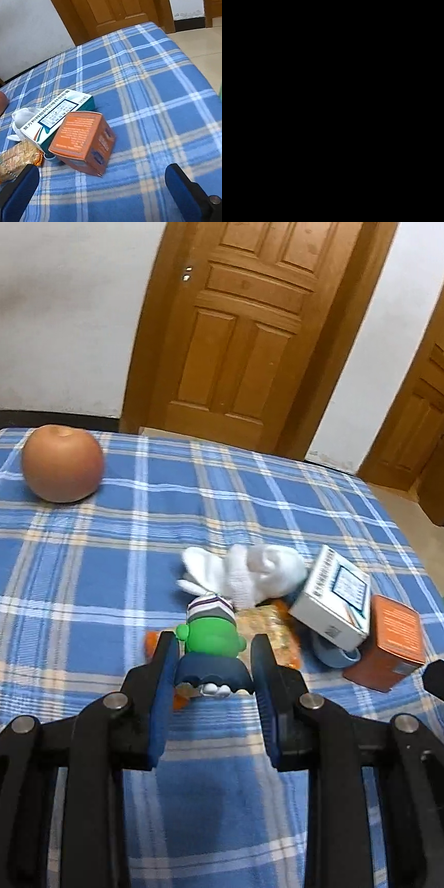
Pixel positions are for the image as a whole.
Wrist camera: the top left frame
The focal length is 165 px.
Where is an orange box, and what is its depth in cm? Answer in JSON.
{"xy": [85, 144], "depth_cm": 14.0}
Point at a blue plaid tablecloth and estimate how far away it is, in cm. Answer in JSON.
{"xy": [128, 84], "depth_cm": 23.1}
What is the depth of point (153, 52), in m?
0.257
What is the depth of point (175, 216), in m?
0.112
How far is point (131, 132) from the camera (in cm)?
18.2
